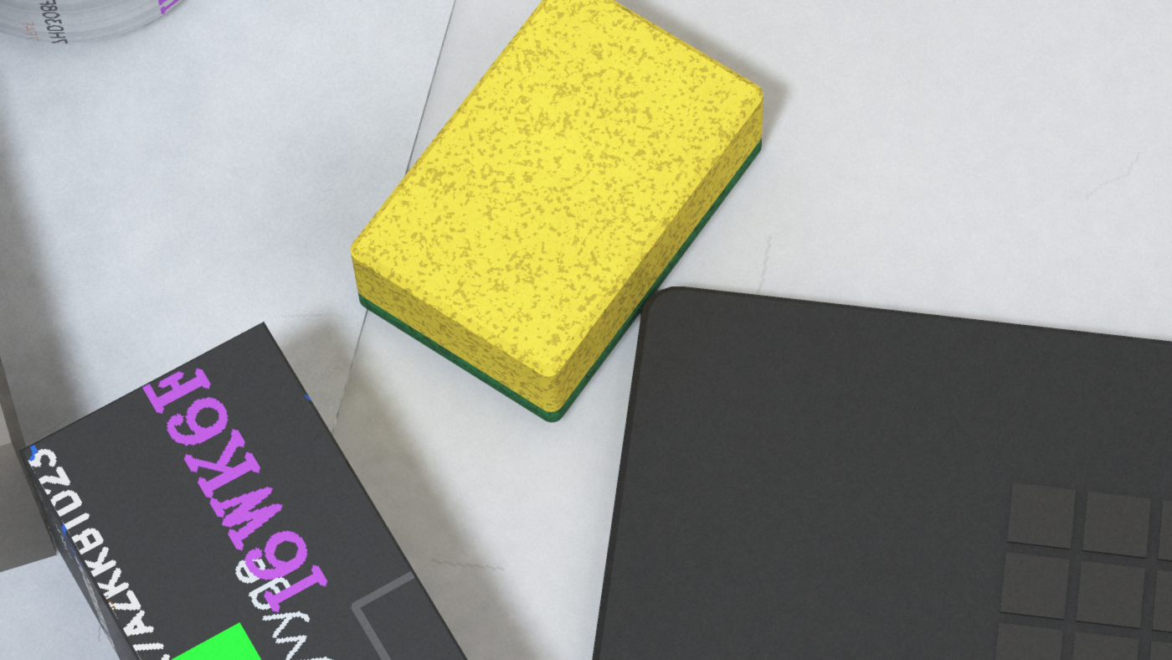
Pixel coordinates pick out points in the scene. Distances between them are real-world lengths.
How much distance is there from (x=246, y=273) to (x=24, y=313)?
0.194 feet

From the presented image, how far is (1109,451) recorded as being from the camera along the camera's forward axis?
1019 millimetres

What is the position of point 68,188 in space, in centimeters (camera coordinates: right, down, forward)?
(-13.8, -3.8, 106.7)

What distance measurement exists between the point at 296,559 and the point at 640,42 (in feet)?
0.594

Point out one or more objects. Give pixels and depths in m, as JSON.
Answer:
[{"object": "sponge", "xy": [558, 199], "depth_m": 1.026}]

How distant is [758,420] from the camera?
1025 mm

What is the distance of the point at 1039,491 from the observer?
3.326 ft

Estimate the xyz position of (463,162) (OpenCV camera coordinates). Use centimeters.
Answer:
(-3.2, -4.3, 103.1)

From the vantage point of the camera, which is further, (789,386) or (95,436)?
(789,386)

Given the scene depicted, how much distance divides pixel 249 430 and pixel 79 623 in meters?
0.088

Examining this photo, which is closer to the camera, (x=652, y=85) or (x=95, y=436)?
(x=95, y=436)

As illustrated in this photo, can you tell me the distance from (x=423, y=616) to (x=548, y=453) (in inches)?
4.10

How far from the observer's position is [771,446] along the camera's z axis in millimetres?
1022

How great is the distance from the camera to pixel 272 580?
946 millimetres

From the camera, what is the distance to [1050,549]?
1.008 metres

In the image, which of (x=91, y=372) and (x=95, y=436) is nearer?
(x=95, y=436)

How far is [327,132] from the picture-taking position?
42.21 inches

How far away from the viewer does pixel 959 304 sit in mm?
1050
